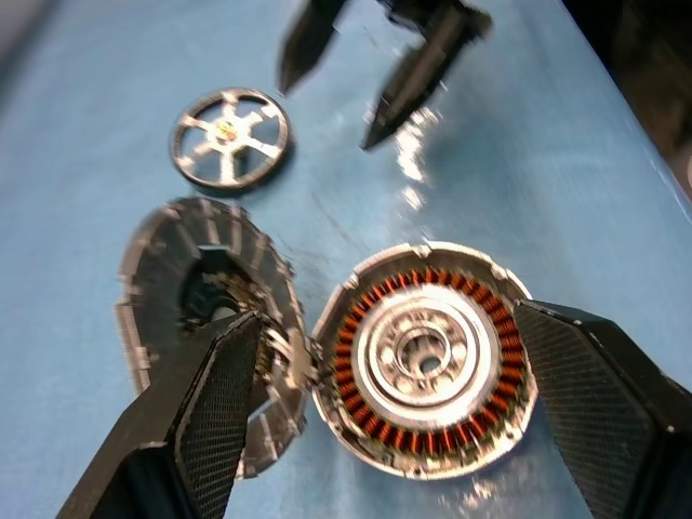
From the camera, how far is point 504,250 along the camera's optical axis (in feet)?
0.729

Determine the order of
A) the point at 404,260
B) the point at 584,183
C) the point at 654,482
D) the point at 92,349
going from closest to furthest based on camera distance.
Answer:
the point at 654,482 < the point at 404,260 < the point at 584,183 < the point at 92,349

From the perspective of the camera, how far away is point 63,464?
23.3 centimetres

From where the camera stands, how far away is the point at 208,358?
0.079 m

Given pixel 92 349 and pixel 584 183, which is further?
pixel 92 349

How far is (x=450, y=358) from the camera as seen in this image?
172mm

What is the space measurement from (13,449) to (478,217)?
302 mm

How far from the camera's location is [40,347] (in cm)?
28.6

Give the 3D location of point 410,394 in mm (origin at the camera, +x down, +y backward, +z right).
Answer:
(52, -170, 25)

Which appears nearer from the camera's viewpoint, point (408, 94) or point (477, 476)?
point (477, 476)

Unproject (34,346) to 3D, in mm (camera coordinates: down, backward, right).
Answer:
(56, -288, -216)

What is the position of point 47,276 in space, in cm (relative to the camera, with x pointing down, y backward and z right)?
(0.9, -32.4, -23.3)

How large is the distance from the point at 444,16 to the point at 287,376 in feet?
0.602

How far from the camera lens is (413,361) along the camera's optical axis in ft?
0.579

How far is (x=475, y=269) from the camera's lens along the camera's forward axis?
0.610 feet

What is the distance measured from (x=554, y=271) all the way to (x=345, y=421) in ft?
0.405

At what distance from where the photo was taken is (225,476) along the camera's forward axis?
0.081 metres

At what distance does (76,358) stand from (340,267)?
7.16 inches

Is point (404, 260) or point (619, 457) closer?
point (619, 457)

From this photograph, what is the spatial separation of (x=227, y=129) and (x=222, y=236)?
0.173 m

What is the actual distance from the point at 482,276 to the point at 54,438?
0.835ft

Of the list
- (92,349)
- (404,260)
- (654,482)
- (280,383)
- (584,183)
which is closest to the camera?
(654,482)

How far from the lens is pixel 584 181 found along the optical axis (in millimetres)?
230
